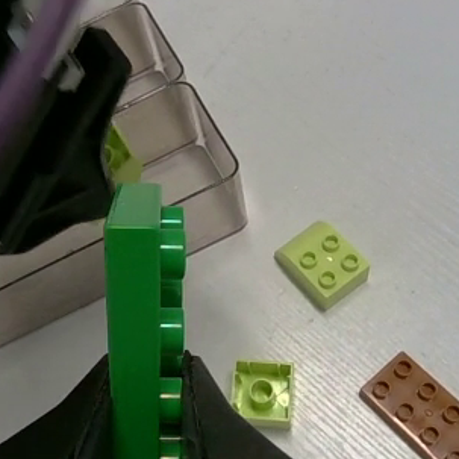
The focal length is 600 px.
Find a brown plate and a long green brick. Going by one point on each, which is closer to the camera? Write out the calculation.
Brown plate: pixel (427, 409), depth ≈ 29.9 cm
Long green brick: pixel (137, 311), depth ≈ 10.6 cm
Comparison: 10.6 < 29.9
Closer to the camera: long green brick
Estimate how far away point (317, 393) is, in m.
0.325
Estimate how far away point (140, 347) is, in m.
0.109
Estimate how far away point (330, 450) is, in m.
0.312
